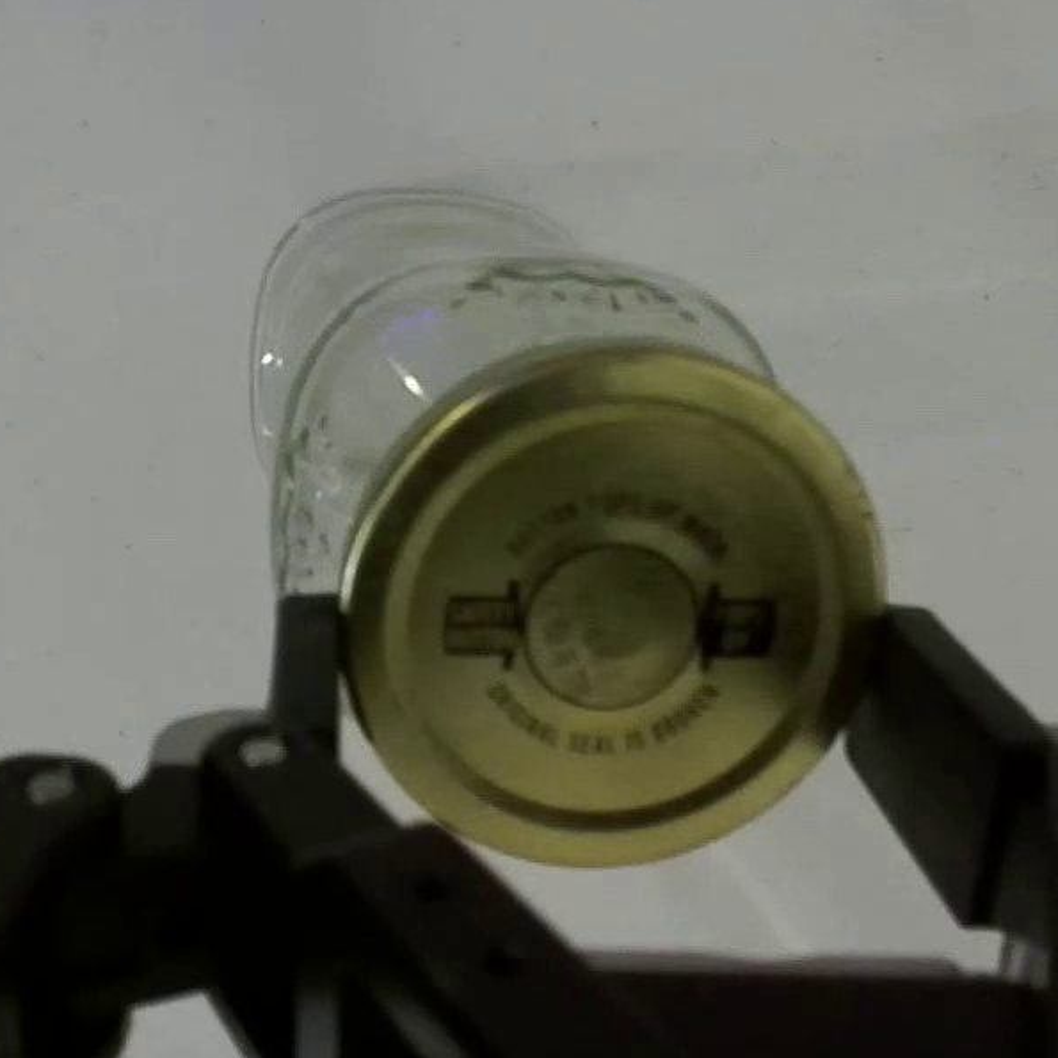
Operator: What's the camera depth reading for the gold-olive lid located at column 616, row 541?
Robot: Close to 0.155 m.
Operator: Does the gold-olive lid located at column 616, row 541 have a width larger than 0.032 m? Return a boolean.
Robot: True
